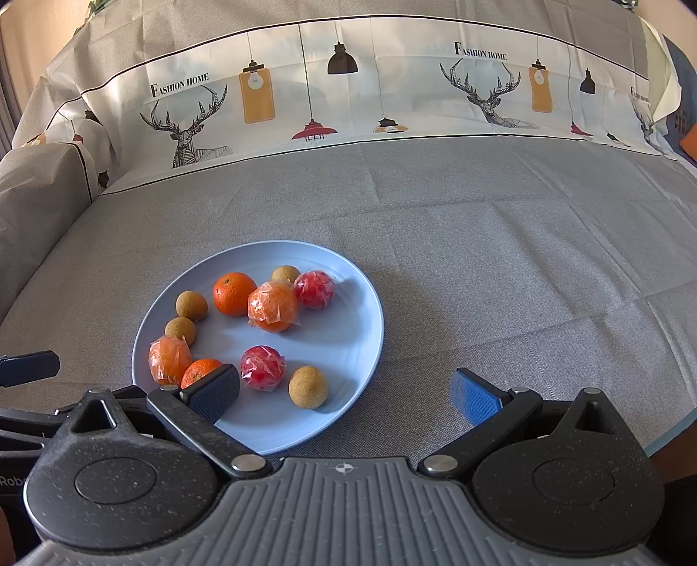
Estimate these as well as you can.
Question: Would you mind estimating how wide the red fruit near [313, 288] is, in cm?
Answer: 3.1 centimetres

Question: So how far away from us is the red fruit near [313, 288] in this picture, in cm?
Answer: 24.7 centimetres

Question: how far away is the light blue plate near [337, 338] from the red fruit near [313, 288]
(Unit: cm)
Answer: 4.3 centimetres

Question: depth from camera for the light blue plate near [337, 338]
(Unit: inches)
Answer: 9.5 inches

